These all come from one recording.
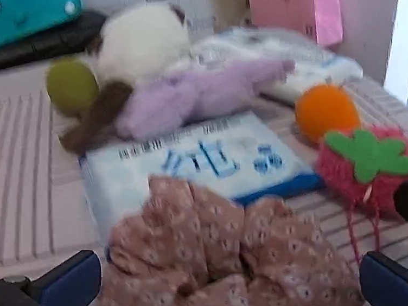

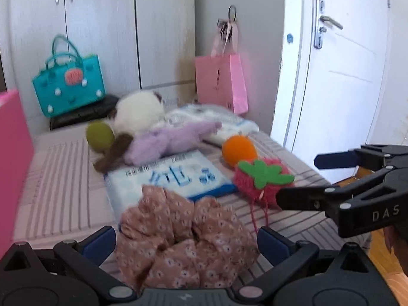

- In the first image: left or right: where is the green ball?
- Left
